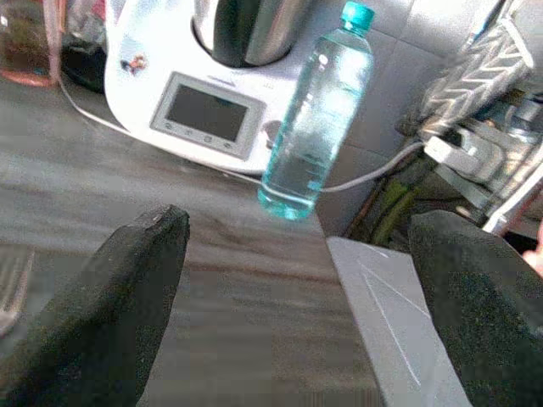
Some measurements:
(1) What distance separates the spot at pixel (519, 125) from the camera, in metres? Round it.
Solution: 0.51 m.
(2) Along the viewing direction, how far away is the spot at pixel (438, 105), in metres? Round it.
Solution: The camera is 0.57 m from the spot at pixel (438, 105).
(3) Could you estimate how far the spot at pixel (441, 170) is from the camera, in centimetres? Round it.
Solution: Its depth is about 57 cm.
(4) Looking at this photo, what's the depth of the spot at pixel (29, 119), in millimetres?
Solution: The camera is 413 mm from the spot at pixel (29, 119).
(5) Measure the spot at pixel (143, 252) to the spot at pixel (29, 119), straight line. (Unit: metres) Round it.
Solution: I'd say 0.45 m.
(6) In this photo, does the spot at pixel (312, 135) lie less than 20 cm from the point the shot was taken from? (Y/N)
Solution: N.
